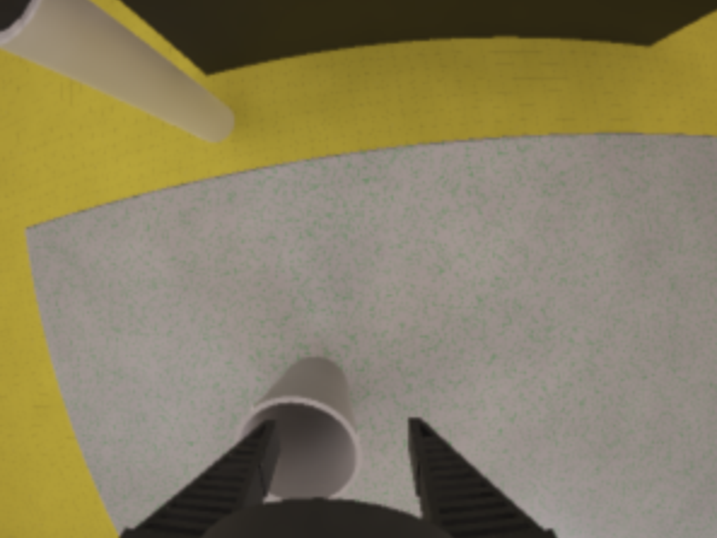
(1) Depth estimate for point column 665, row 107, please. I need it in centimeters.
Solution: Roughly 86.6 centimeters.
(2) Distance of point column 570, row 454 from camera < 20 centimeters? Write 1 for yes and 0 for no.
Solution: 0
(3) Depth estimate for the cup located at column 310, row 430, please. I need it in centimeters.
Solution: Roughly 28.8 centimeters.
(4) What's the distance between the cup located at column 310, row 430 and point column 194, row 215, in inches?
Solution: Roughly 7.0 inches.
